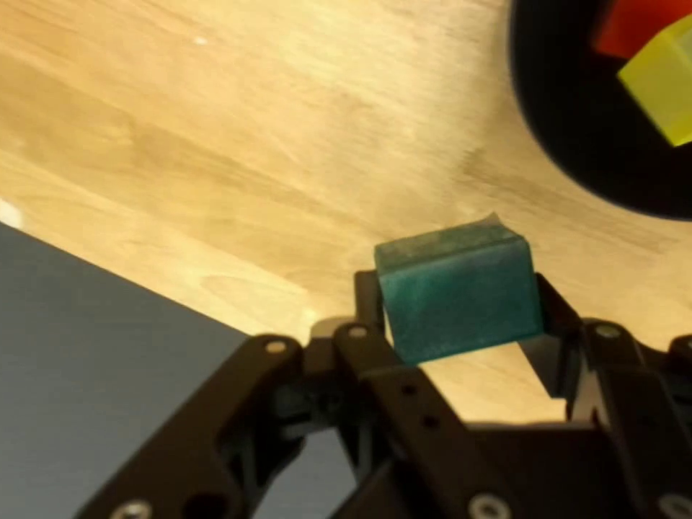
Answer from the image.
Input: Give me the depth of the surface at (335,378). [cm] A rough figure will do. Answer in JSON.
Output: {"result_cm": 12}
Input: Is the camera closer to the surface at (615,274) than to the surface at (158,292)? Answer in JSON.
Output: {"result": true}
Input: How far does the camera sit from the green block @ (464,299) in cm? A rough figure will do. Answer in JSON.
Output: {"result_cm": 14}
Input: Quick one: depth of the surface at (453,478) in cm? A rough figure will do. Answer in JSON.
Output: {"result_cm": 7}
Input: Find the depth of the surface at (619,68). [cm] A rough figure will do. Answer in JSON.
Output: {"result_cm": 26}
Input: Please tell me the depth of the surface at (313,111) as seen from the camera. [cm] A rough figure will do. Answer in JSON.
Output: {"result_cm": 33}
